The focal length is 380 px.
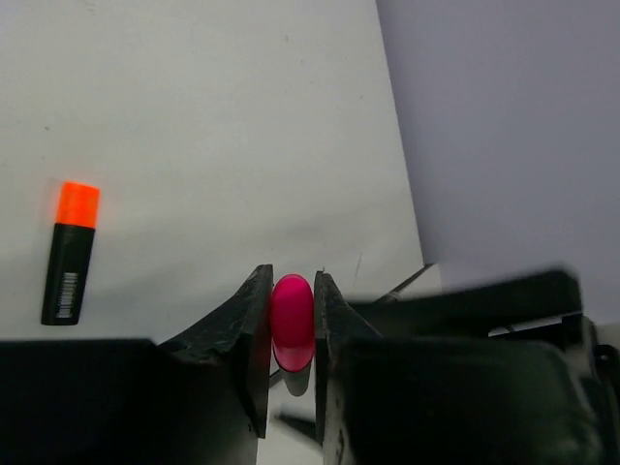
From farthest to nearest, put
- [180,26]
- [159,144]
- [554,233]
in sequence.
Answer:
[554,233], [180,26], [159,144]

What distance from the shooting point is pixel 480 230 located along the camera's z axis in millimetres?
729

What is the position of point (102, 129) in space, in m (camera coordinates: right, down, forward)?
(-0.172, -0.088, 0.312)

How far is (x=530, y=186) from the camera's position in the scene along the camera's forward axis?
659 millimetres

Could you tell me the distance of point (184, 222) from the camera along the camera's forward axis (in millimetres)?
363

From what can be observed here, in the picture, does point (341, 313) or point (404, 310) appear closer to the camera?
point (341, 313)

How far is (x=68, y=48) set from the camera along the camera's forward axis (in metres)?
0.298

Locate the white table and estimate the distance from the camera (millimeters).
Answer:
(194,116), 383 millimeters

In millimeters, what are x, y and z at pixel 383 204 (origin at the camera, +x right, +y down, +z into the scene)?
(127, -54, 662)

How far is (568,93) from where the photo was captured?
0.597 metres

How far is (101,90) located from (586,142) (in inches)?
26.58

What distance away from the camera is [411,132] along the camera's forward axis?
2.513 feet

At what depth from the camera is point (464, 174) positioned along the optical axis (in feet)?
2.371

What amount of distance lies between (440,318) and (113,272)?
25.4cm

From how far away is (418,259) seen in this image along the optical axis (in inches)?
29.57

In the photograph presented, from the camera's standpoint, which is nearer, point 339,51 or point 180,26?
point 180,26

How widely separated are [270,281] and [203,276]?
0.264 metres

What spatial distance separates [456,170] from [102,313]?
2.125ft
